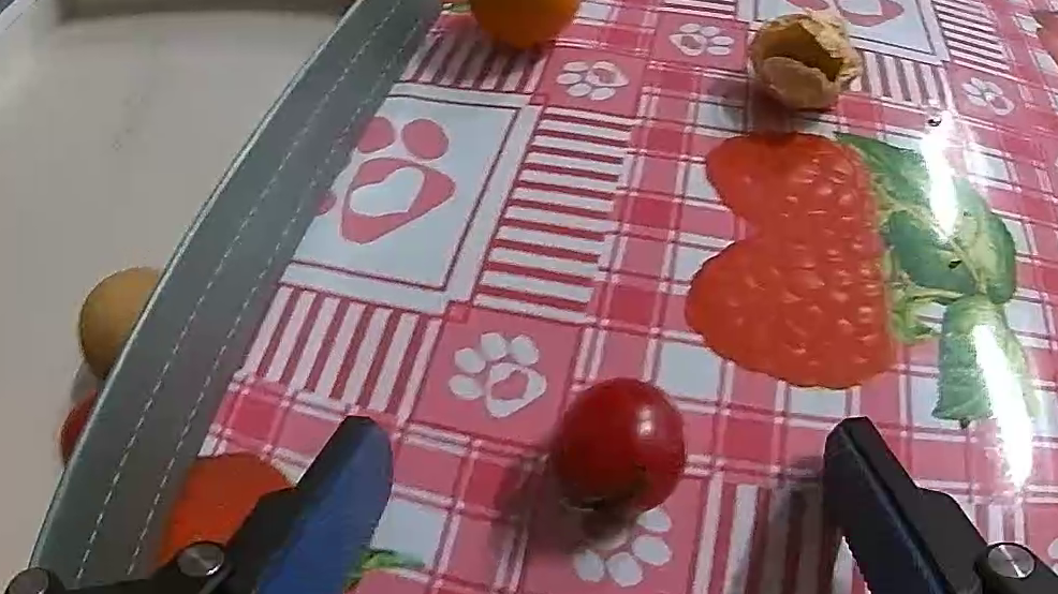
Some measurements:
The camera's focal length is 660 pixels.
[request] From the camera's view, does the empty peel at (802, 60) sit to the right or to the left of the red tomato at (621, 444)?
[reply] Right
[request] Compared to the empty peel at (802, 60), is the red tomato at (621, 444) down or up on screen?
[reply] Down
[request] Does the red tomato at (621, 444) measure more than 1.1 centimetres in width?
[reply] Yes
[request] Does the red tomato at (621, 444) lie farther from the camera than the empty peel at (802, 60), or closer to it?
[reply] Closer
